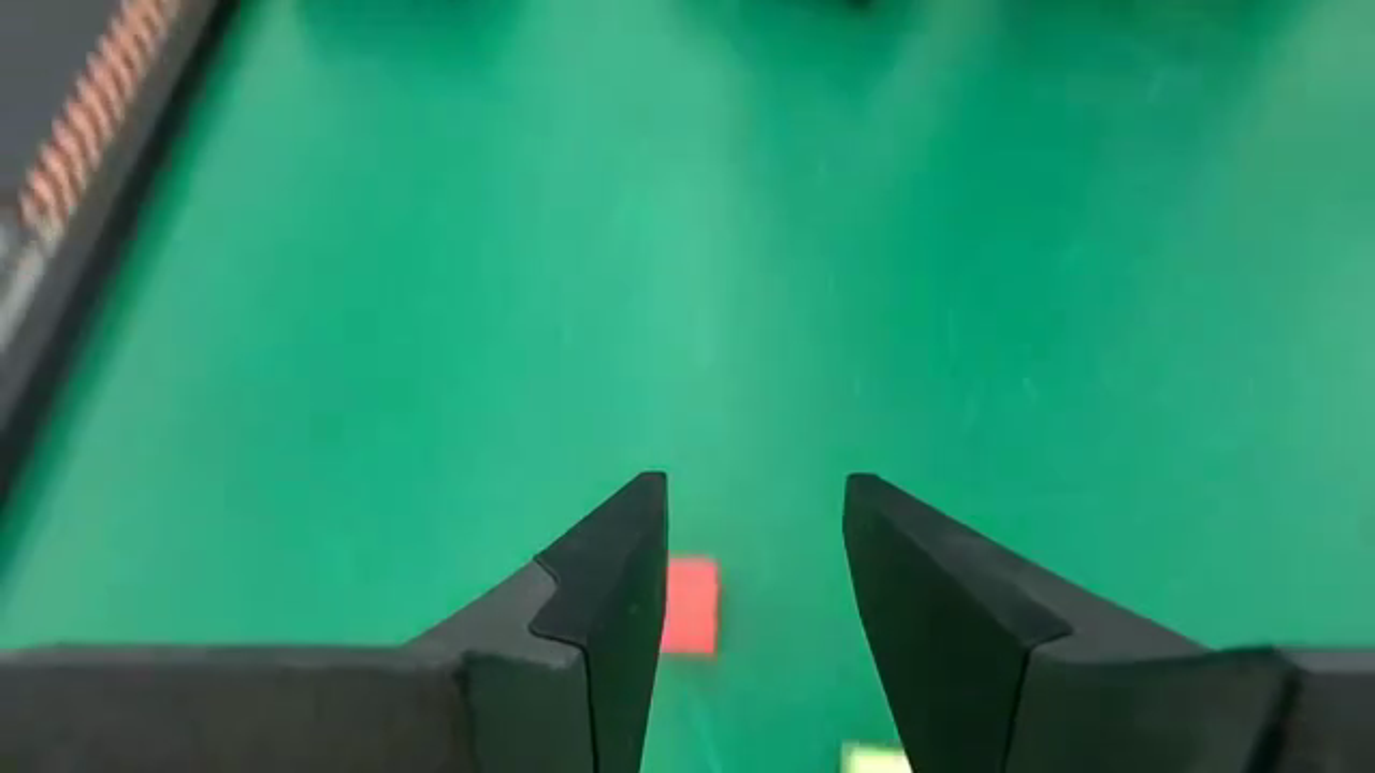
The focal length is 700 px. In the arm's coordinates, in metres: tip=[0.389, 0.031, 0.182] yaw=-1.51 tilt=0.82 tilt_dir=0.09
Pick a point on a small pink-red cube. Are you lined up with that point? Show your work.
Small pink-red cube: at (688, 608)
Where the gripper would land if lowered vertically: (733, 654)
Error right in the picture ~ -0.016 m
Error up in the picture ~ 0.013 m
Picture right, in the arm's axes = (cos(yaw), sin(yaw)) = (cos(-1.51), sin(-1.51)) = (0.061, -0.998)
Picture up, in the arm's axes = (-sin(yaw), cos(yaw)) = (0.998, 0.061)
Move = error right * picture right + error up * picture up = -0.016 * (0.061, -0.998) + 0.013 * (0.998, 0.061) = (0.012, 0.017) m
Goal = tip + move = (0.389, 0.031) + (0.012, 0.017) = (0.401, 0.048) m
Distance to move = sqrt(0.012**2 + 0.017**2) = 0.021 m
Lined up (within 0.02 m)? 0.021 >= 0.02, so no
